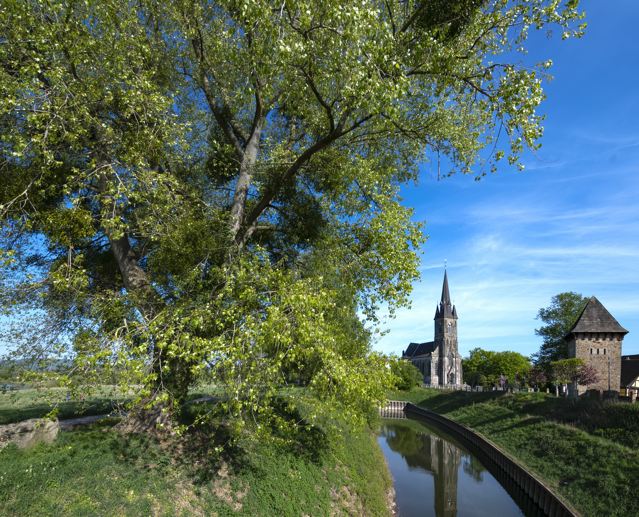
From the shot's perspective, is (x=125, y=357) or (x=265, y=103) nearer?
(x=125, y=357)

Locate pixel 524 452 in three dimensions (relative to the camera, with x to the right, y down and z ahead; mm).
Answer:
(13411, 12721, 24290)

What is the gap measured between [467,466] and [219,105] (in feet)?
95.2

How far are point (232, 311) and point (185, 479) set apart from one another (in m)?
5.59

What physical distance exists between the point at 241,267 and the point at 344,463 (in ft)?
40.4

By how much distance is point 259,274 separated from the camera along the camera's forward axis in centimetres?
967

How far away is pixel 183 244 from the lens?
929 cm

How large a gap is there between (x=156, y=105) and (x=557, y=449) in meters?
26.7

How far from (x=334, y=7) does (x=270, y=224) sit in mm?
7496

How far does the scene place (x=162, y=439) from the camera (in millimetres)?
11255

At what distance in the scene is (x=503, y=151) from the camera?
8.45 m

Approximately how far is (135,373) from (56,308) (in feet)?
15.5

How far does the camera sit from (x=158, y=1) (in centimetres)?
1115

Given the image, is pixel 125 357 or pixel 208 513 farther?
pixel 208 513

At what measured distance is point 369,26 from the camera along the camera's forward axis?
7.31 metres

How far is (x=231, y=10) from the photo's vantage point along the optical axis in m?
9.74

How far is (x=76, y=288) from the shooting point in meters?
8.70

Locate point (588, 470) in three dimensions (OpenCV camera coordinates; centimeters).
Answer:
(1317, 1041, 1817)

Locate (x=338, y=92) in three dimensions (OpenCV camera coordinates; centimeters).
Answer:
(45, -411, 912)

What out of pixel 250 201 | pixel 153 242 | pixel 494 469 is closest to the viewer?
pixel 153 242

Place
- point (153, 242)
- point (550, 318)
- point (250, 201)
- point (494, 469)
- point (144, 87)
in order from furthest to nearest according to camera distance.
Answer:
1. point (550, 318)
2. point (494, 469)
3. point (250, 201)
4. point (153, 242)
5. point (144, 87)

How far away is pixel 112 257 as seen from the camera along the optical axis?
12.6 meters

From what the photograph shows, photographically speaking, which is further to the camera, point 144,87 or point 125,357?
point 144,87
